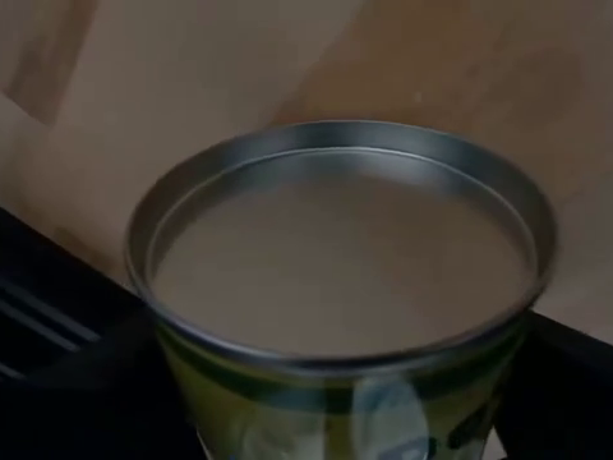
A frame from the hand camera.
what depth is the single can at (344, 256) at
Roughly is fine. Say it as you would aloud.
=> seventy-nine millimetres
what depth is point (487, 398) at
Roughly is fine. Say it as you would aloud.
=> sixty-eight millimetres
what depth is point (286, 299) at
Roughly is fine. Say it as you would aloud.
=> seventy-two millimetres
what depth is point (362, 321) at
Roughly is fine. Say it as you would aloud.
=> sixty-nine millimetres
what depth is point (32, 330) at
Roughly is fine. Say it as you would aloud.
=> one hundred thirty-three millimetres
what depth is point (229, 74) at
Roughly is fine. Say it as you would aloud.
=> ninety-two millimetres
